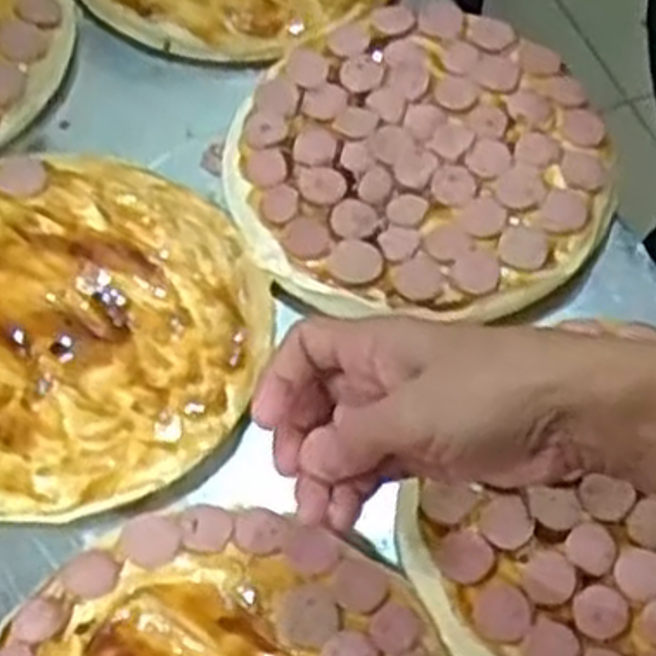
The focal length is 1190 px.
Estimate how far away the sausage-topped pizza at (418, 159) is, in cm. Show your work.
Edges: (221, 159), (612, 159)
Real size ~ 20.3 cm
Apparent size = 612 - 221 = 391 px
Distance = focal length * real size / apparent size = 1190 * 20.3 / 391 = 61.8 cm
